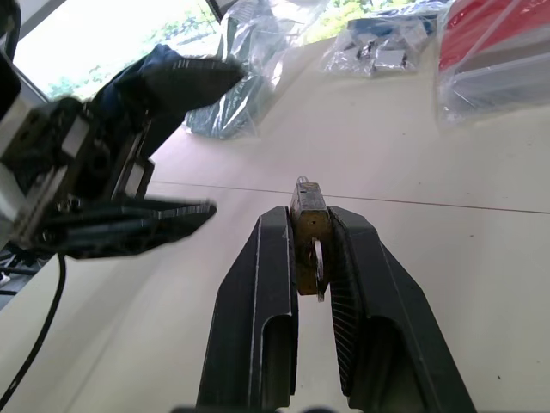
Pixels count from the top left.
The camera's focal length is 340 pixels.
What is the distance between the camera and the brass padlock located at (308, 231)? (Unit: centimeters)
about 8.7 cm
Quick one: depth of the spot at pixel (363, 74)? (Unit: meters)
about 0.431 m
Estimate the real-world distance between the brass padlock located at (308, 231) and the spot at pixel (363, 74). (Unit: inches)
about 15.8 in
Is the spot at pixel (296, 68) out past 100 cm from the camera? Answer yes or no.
no
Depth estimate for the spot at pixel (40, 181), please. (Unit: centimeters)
about 14.3 cm
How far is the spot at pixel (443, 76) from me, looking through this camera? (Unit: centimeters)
about 31.8 cm
